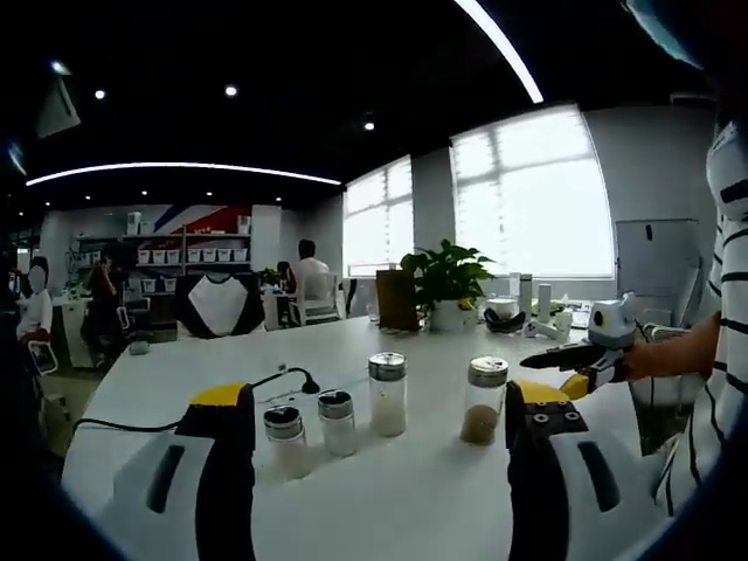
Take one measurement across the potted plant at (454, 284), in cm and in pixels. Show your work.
True size ≈ 30.2 cm
Endpoints: (440, 249), (468, 319)
Size in the image = √((468 - 440)² + (319 - 249)²) = 75 px
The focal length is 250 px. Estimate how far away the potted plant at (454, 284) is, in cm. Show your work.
Distance from the camera = focal length × true size / size in the image = 250 × 30.2 / 75 = 100.7 cm
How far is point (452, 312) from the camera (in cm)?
91.4
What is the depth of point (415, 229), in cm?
315.9
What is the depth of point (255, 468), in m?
0.21
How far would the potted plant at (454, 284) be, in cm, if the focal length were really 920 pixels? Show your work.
Distance from the camera = focal length × true size / size in the image = 920 × 30.2 / 75 = 370.5 cm
